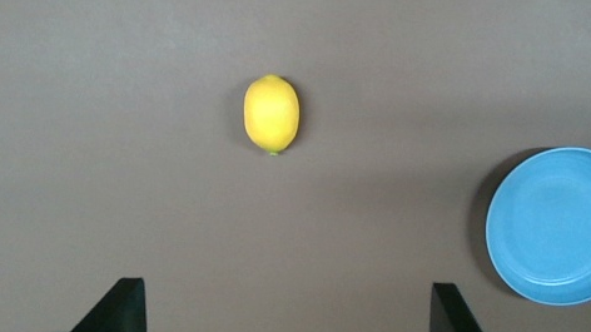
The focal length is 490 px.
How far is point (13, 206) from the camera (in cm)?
58.8
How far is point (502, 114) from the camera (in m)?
0.596
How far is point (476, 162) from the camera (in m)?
0.600
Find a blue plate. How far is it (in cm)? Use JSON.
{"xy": [564, 229], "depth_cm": 59.8}
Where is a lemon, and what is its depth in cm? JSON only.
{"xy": [269, 102], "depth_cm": 53.3}
